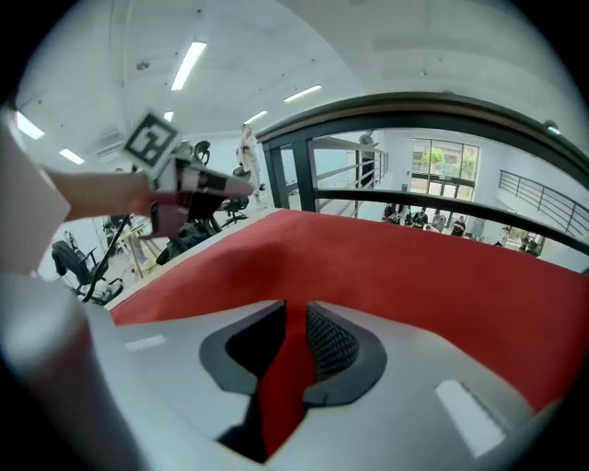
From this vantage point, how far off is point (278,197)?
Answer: about 21.6 inches
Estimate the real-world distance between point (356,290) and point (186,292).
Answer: about 9.2 inches
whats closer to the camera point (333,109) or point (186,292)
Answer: point (186,292)
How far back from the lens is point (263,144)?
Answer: about 17.8 inches
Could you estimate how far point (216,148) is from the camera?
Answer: about 183.2 inches
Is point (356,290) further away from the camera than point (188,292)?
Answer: no
